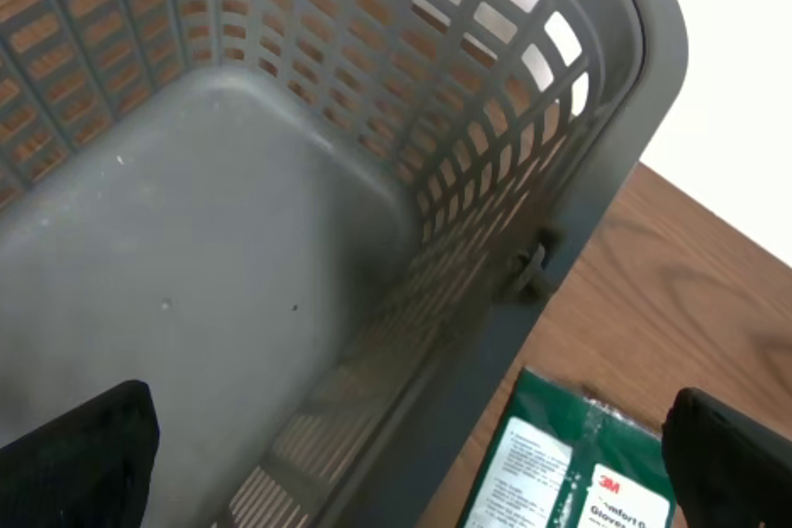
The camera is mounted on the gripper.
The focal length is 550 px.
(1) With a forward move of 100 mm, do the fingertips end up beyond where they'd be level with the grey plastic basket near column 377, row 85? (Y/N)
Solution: N
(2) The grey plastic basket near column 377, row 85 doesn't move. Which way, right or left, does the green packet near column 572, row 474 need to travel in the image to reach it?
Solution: left
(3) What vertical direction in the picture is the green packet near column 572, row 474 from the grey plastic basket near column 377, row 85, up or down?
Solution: down
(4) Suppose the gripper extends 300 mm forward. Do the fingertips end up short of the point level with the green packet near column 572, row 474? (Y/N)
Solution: N
